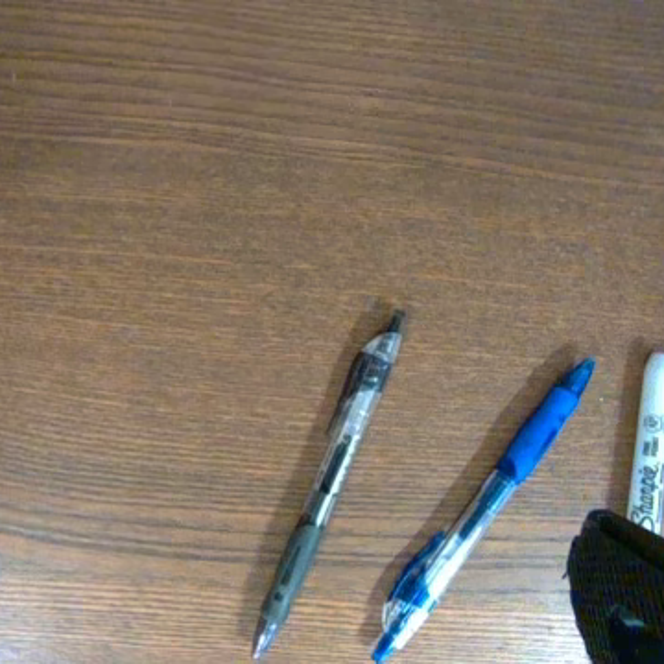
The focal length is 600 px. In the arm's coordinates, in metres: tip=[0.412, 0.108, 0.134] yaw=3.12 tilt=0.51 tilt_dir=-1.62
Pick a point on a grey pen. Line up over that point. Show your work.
Grey pen: pixel (373, 362)
Spot straight below the gripper: (281, 439)
Error right in the picture ≈ 0.035 m
Error up in the picture ≈ 0.031 m
Picture right, in the arm's axes = (cos(yaw), sin(yaw)) = (cos(3.12), sin(3.12)) = (-1.000, 0.022)
Picture up, in the arm's axes = (-sin(yaw), cos(yaw)) = (-0.022, -1.000)
Move = error right × picture right + error up × picture up = 0.035 × (-1.000, 0.022) + 0.031 × (-0.022, -1.000) = (-0.036, -0.030) m
New position = tip + move = (0.412, 0.108) + (-0.036, -0.030) = (0.376, 0.078) m
Distance to move = √((-0.036)² + (-0.030)²) = 0.047 m
Lined up before moving (within 0.02 m)? 0.047 ≥ 0.02, so no
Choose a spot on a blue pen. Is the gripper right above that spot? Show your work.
Blue pen: pixel (426, 574)
Spot straight below the gripper: (281, 439)
Error right in the picture ≈ 0.056 m
Error up in the picture ≈ -0.051 m
Picture right, in the arm's axes = (cos(yaw), sin(yaw)) = (cos(3.12), sin(3.12)) = (-1.000, 0.022)
Picture up, in the arm's axes = (-sin(yaw), cos(yaw)) = (-0.022, -1.000)
Move = error right × picture right + error up × picture up = 0.056 × (-1.000, 0.022) + (-0.051) × (-0.022, -1.000) = (-0.055, 0.052) m
New position = tip + move = (0.412, 0.108) + (-0.055, 0.052) = (0.357, 0.160) m
Distance to move = √((-0.055)² + 0.052²) = 0.076 m
Lined up (within 0.02 m)? 0.076 ≥ 0.02, so no
